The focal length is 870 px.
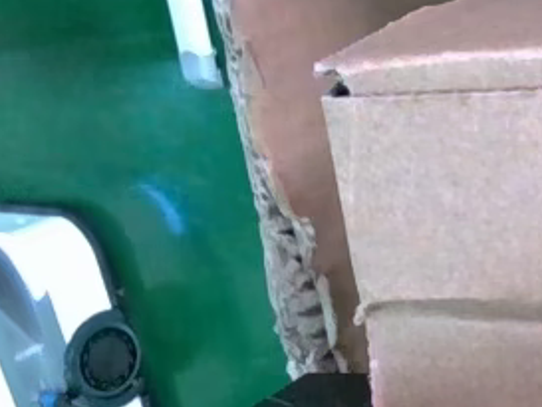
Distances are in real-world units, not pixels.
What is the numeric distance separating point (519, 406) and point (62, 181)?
74.60 inches

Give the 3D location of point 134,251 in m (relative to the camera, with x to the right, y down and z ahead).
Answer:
(-0.267, 0.103, 1.897)

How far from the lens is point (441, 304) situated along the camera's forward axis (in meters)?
0.127

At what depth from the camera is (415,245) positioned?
4.97 inches

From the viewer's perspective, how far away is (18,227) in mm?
1877

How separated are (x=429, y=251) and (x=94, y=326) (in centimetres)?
181.2

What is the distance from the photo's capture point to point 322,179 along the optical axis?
0.225 metres

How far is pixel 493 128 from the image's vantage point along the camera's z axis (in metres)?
0.116

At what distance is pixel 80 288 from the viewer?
1902mm

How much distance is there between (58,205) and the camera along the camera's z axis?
200.9 cm

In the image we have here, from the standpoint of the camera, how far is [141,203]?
1.813 m

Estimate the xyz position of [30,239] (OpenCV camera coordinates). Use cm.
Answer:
(-44.8, 7.8, 184.7)

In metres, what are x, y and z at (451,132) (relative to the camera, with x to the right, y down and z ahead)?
(0.025, -0.010, 0.119)

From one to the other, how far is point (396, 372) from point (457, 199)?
1.20 inches

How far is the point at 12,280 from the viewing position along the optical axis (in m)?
1.816

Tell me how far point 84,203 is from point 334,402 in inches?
72.32
